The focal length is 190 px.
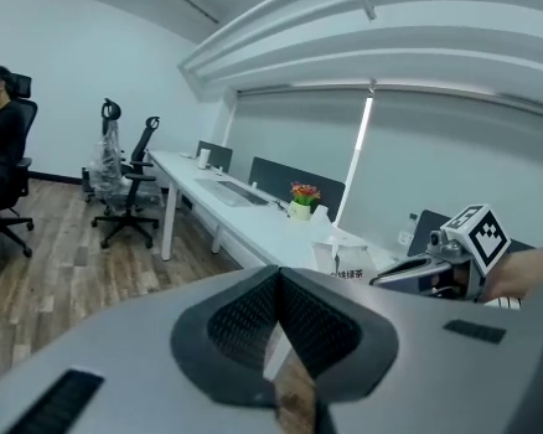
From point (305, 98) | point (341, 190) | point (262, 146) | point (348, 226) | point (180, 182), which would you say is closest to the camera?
point (341, 190)

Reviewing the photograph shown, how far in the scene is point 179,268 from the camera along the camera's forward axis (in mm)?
1473

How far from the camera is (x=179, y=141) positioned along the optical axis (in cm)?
264.3

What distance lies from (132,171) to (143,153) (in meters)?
0.397

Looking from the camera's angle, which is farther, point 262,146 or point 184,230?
point 184,230

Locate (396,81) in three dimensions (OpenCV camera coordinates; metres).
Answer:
(0.869, -0.896, 0.916)

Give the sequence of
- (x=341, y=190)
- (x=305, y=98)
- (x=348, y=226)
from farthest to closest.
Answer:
(x=305, y=98) → (x=348, y=226) → (x=341, y=190)

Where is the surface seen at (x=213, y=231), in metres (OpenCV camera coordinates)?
(-0.678, 0.180, 2.205)

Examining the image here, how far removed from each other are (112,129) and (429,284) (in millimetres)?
1946

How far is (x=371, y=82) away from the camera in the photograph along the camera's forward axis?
40.24 inches

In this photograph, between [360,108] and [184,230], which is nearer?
[360,108]

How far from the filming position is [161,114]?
7.517 feet

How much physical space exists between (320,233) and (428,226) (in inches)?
19.80

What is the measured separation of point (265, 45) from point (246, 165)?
130.5 cm

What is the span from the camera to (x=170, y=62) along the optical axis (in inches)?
79.03

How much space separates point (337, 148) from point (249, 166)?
1035 mm

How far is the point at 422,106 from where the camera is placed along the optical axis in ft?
2.781

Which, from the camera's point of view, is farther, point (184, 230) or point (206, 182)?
point (184, 230)

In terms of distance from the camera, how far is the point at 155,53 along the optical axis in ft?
5.942

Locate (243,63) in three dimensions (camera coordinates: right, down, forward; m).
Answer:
(-0.340, -1.719, 1.675)

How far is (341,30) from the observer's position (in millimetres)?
839

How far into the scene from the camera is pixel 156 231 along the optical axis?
1848mm

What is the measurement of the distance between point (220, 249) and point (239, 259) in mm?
259
